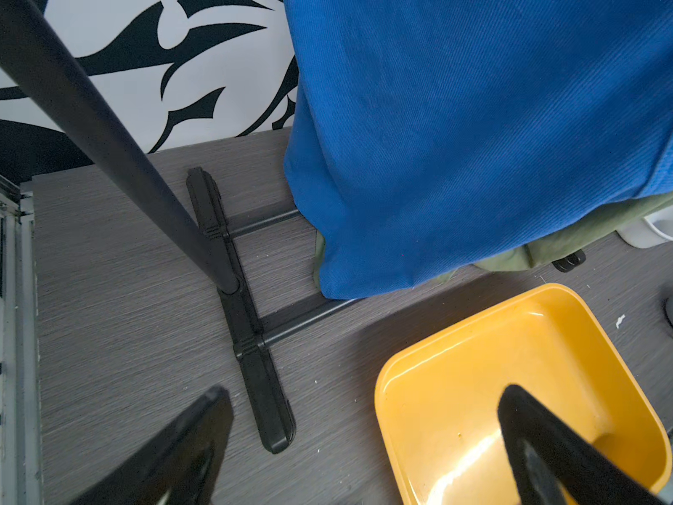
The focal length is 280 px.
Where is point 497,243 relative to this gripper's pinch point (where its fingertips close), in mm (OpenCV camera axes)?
(109, -54, 99)

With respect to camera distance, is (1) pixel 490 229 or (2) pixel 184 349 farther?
(2) pixel 184 349

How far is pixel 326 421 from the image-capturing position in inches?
14.60

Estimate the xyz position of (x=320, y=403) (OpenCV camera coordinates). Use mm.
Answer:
(-18, 184, 378)

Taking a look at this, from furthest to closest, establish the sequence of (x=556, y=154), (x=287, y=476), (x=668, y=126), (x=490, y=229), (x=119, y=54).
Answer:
(x=119, y=54) → (x=287, y=476) → (x=490, y=229) → (x=556, y=154) → (x=668, y=126)

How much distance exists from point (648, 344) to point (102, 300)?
872mm

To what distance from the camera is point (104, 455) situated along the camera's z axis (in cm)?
34.7

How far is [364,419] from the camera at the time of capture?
1.227ft

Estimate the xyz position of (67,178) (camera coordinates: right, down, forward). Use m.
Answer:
(-0.412, -0.108, 0.471)

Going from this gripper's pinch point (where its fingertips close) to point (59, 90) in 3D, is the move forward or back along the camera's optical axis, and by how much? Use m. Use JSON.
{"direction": "forward", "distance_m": 0.026}

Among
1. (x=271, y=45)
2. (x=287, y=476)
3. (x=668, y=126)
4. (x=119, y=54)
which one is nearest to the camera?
(x=668, y=126)

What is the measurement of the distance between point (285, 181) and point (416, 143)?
31.7cm

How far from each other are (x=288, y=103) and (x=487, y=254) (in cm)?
47.1

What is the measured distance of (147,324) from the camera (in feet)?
1.321

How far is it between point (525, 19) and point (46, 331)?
0.567 meters

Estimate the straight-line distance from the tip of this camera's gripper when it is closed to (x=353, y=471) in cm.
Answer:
32.7

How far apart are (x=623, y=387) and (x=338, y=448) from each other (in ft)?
1.305

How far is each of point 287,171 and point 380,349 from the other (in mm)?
297

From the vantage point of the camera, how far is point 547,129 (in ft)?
0.490

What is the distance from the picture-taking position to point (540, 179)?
0.162 metres

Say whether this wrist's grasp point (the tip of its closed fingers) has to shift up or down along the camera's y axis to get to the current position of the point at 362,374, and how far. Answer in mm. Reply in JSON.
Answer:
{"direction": "down", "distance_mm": 110}

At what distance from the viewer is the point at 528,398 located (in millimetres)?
78

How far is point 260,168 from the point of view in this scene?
514mm

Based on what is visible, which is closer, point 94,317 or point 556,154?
point 556,154

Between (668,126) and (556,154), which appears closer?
(668,126)

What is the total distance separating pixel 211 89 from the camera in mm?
463

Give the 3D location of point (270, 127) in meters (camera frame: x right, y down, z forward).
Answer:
(-0.127, -0.235, 0.568)
